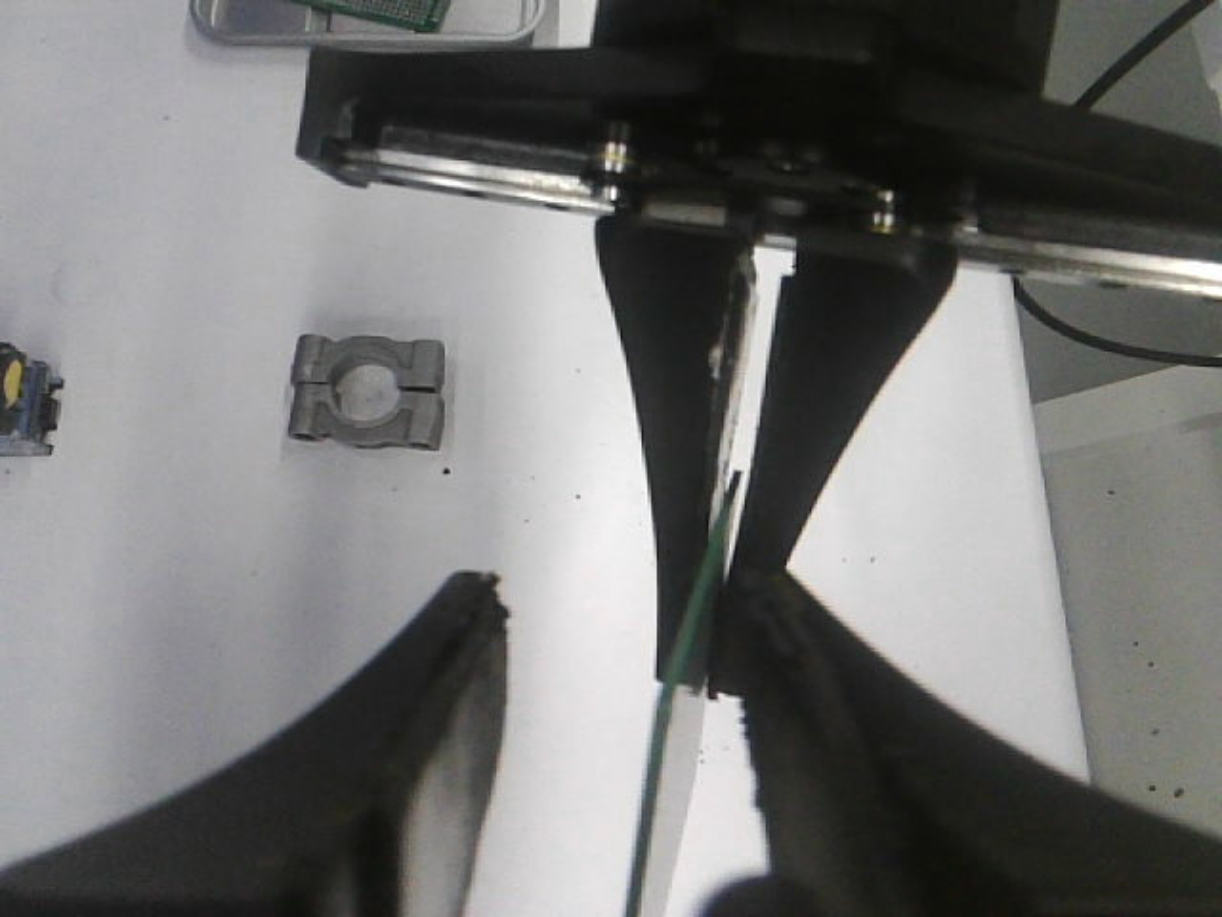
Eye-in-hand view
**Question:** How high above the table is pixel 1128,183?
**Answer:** 21.3 cm

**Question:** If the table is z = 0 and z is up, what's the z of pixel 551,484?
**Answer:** 0.0 cm

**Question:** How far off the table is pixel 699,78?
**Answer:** 21.8 cm

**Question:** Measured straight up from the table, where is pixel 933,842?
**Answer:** 25.2 cm

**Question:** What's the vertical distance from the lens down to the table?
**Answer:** 32.7 cm

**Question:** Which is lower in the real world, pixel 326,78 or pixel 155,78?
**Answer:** pixel 155,78

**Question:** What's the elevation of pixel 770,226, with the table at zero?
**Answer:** 20.8 cm

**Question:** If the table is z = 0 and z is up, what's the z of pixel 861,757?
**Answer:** 24.1 cm

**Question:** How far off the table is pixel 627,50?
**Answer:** 21.6 cm

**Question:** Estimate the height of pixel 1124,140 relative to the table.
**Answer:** 21.8 cm

